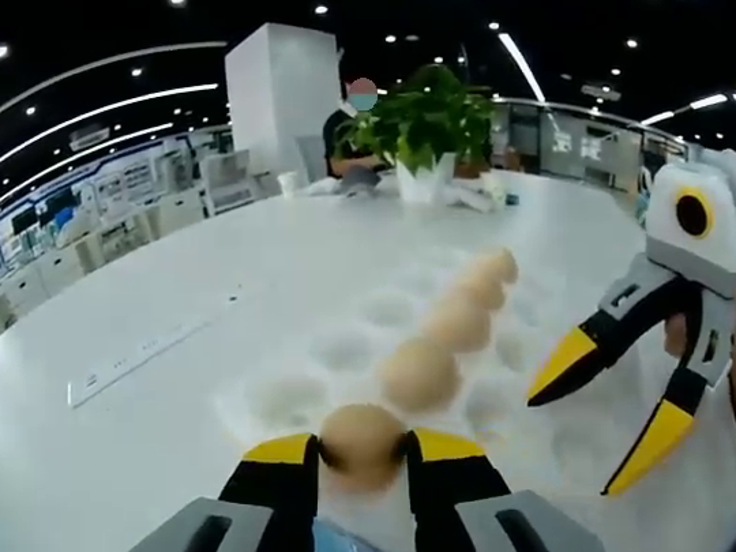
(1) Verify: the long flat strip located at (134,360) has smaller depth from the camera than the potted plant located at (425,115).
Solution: Yes
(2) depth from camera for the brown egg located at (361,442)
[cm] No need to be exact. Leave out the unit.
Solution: 9
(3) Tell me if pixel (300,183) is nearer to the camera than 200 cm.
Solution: Yes
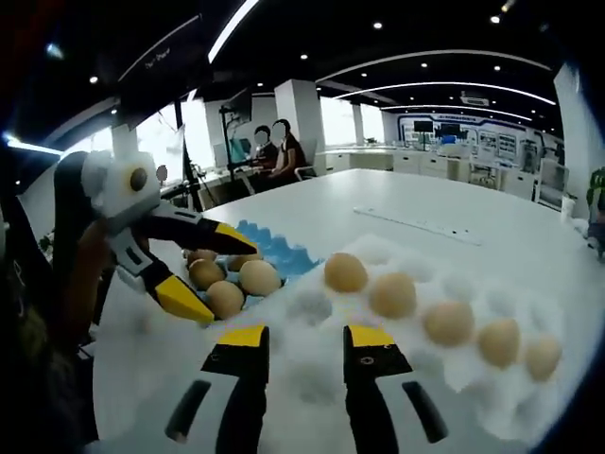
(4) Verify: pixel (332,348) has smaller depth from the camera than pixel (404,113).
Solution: Yes
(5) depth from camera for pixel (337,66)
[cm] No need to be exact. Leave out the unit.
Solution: 308
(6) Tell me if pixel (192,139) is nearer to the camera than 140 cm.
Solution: No
